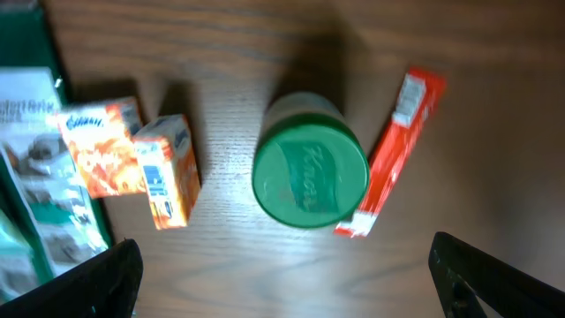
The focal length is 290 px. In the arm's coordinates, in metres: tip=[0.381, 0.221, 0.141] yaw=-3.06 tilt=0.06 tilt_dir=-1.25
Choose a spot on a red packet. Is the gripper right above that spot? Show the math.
Red packet: pixel (422, 88)
Going straight down, the gripper lands at: (282, 177)
Offset right in the image ≈ 0.103 m
Offset up in the image ≈ 0.038 m
Image right, in the arm's axes = (cos(yaw), sin(yaw)) = (cos(-3.06), sin(-3.06)) = (-0.997, -0.082)
Image up, in the arm's axes = (-sin(yaw), cos(yaw)) = (0.082, -0.997)
Move = offset right × image right + offset up × image up = 0.103 × (-0.997, -0.082) + 0.038 × (0.082, -0.997) = (-0.100, -0.046) m
Goal = tip + move = (0.381, 0.221) + (-0.100, -0.046) = (0.281, 0.175) m
Distance to move = √((-0.100)² + (-0.046)²) = 0.110 m
Lined up (within 0.02 m)? 0.110 ≥ 0.02, so no
